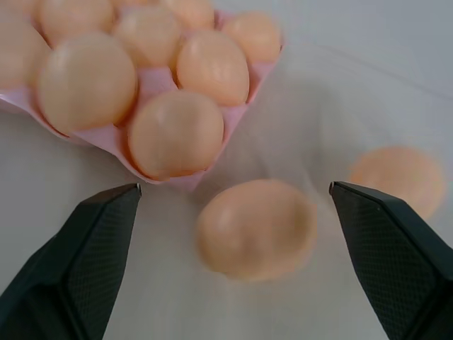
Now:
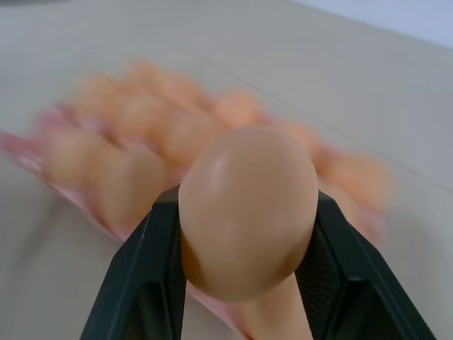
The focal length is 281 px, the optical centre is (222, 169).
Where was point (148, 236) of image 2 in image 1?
on the gripper
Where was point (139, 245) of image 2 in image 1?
on the gripper
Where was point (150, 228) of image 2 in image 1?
on the gripper
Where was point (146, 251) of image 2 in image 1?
on the gripper
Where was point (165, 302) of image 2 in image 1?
on the gripper
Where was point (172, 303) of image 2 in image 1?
on the gripper
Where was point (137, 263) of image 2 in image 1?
on the gripper
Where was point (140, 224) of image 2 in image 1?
on the gripper
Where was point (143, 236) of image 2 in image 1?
on the gripper
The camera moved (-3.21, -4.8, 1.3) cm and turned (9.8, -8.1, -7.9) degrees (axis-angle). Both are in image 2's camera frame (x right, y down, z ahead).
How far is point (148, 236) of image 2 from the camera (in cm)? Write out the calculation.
Same point in image 1: it moves with the camera, so can't triangulate
Estimated depth ≈ 6.3 cm
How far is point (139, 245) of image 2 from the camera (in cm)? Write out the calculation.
Same point in image 1: it moves with the camera, so can't triangulate
Estimated depth ≈ 6.1 cm
